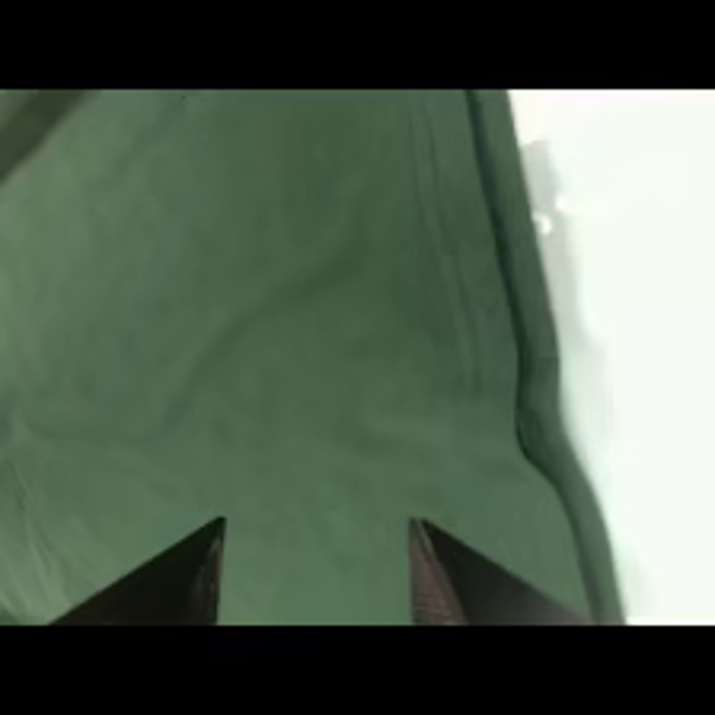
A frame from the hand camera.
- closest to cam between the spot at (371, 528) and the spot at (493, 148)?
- the spot at (493, 148)
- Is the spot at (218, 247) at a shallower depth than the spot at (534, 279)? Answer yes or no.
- no
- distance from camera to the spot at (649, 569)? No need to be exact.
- 214 mm
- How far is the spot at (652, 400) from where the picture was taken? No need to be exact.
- 196 mm
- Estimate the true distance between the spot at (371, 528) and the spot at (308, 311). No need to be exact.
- 85 mm
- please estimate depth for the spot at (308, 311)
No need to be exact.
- 263 mm
